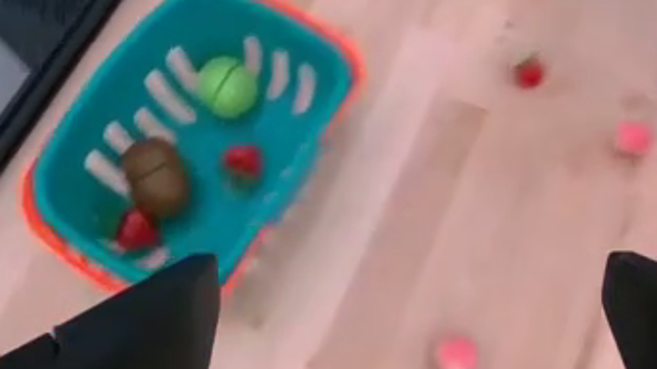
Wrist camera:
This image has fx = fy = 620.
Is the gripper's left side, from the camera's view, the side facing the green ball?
Yes.
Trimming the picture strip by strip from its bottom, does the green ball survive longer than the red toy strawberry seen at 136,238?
Yes.
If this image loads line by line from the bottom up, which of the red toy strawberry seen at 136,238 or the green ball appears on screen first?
The red toy strawberry.
